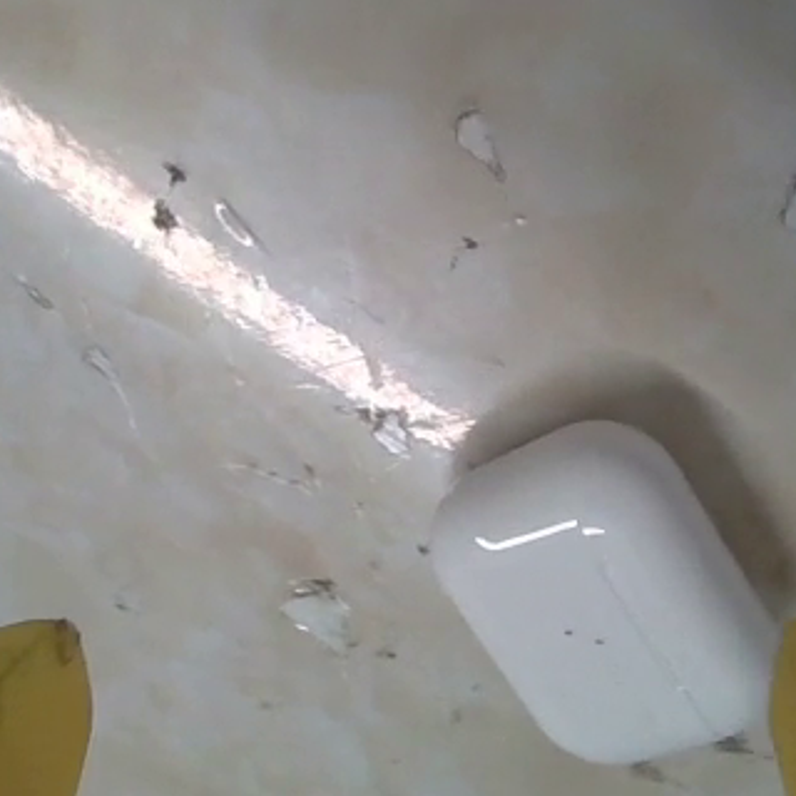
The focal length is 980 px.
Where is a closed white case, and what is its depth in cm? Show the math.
Location: (613, 588)
Edges: (511, 452), (704, 745)
Size in the image = sqrt((704 - 511)^2 + (745 - 452)^2) = 351 px
Actual size: about 5.8 cm
Depth = focal length * actual size / size in the image = 980 * 5.8 / 351 = 16.2 cm
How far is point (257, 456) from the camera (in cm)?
17.9
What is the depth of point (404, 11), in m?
0.15
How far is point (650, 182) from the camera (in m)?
0.15
